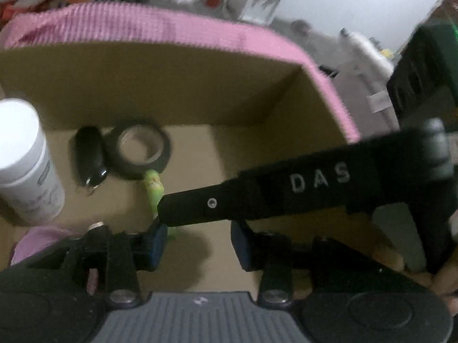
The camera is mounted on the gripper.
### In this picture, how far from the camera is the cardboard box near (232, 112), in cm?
About 30.2 cm.

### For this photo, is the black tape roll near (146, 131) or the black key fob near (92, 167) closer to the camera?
The black key fob is the nearer one.

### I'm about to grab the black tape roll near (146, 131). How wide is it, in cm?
About 6.6 cm across.

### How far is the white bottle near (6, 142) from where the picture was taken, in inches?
The white bottle near (6, 142) sits about 4.7 in away.

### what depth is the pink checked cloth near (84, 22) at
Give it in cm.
Depth: 32.5 cm.

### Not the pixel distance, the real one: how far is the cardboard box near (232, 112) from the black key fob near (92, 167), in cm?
I'd say 17.0 cm.

